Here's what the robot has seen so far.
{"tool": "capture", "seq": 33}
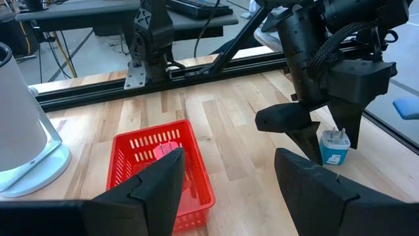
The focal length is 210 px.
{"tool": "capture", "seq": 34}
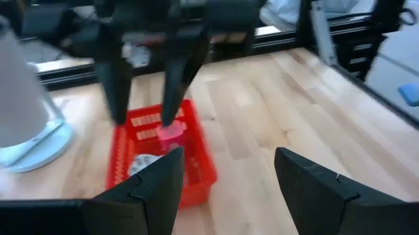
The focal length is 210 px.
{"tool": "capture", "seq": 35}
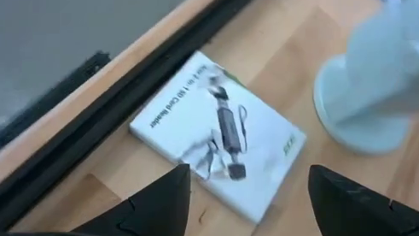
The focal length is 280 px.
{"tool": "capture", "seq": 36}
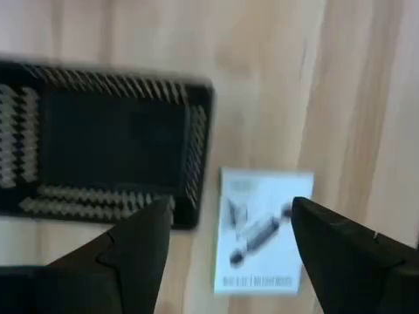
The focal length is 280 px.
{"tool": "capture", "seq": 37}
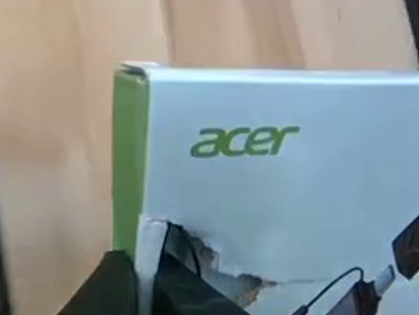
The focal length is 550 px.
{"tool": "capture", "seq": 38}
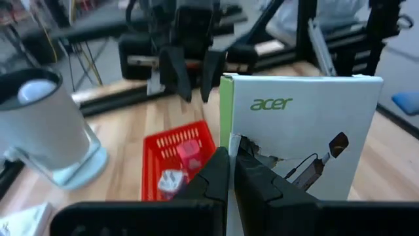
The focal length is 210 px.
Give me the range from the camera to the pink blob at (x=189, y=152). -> About 34 centimetres.
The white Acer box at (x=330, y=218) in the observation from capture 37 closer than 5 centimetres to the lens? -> No
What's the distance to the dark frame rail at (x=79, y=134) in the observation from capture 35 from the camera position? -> I'd estimate 18 centimetres.
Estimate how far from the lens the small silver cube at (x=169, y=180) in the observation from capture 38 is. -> It's 30 centimetres away.
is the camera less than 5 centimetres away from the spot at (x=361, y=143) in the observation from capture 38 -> No
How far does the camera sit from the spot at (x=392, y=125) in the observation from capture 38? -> Close to 36 centimetres.
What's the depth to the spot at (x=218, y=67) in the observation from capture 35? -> 23 centimetres, roughly.
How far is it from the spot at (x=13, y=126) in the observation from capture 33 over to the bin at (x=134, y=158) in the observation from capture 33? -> roughly 15 centimetres
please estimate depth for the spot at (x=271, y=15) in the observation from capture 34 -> Somewhere near 122 centimetres.
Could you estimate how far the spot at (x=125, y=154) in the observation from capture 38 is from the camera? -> Roughly 43 centimetres.
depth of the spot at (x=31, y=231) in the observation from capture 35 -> Maybe 17 centimetres.
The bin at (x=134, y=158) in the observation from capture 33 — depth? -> Roughly 32 centimetres from the viewpoint.
